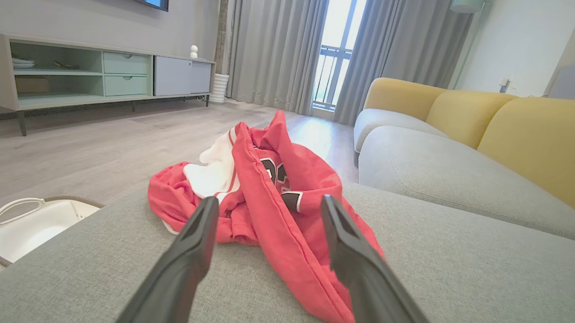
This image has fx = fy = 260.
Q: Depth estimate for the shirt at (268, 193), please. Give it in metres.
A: 0.253 m
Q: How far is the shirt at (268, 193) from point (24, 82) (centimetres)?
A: 196.2 cm
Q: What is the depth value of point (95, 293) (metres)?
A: 0.184 m
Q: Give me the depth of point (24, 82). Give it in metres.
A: 1.386 m
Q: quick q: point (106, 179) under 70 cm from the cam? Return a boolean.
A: false
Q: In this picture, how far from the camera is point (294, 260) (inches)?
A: 8.4 in
